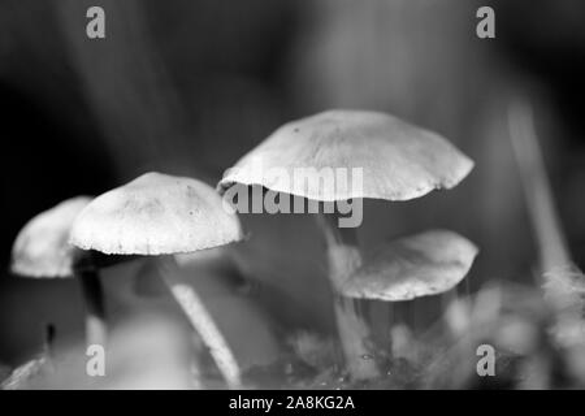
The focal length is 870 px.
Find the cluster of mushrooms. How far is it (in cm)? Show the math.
Location: (211, 228)
Endpoints: (16, 255), (472, 165)
Span in the image = √((472 − 16)² + (255 − 165)²) = 465 px
Real span ≈ 8.2 cm
Distance from the camera = focal length × real span ÷ span in the image = 870 × 8.2 ÷ 465 = 15.3 cm
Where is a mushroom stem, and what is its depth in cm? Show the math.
Location: (345, 304)
Endpoints: (332, 215), (362, 378)
Span in the image = √((362 − 332)² + (378 − 215)²) = 166 px
Real span ≈ 3.1 cm
Distance from the camera = focal length × real span ÷ span in the image = 870 × 3.1 ÷ 166 = 16.2 cm
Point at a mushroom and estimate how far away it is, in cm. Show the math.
Location: (377, 177)
Endpoints: (351, 372), (356, 112)
Span in the image = √((356 − 351)² + (372 − 112)²) = 260 px
Real span ≈ 4.6 cm
Distance from the camera = focal length × real span ÷ span in the image = 870 × 4.6 ÷ 260 = 15.4 cm
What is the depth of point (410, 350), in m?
0.155
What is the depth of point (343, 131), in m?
0.155
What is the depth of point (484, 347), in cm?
13.9
